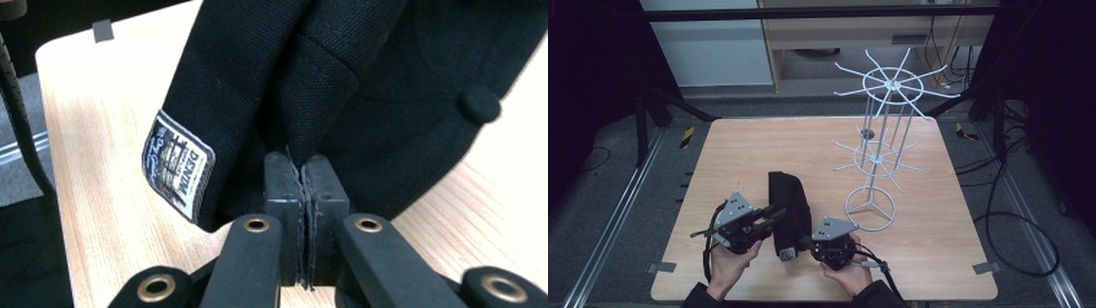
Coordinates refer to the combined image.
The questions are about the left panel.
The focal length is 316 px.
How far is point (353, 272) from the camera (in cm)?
6.4
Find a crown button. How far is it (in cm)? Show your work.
Pixel: (479, 105)
Edges: (470, 89), (488, 122)
Apparent size = sqrt((488 - 470)^2 + (122 - 89)^2) = 38 px
True size ≈ 1.6 cm
Depth = focal length * true size / apparent size = 316 * 1.6 / 38 = 13.3 cm
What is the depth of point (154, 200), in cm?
20.7
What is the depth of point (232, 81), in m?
0.089
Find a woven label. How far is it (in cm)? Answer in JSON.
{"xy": [178, 167], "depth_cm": 10.1}
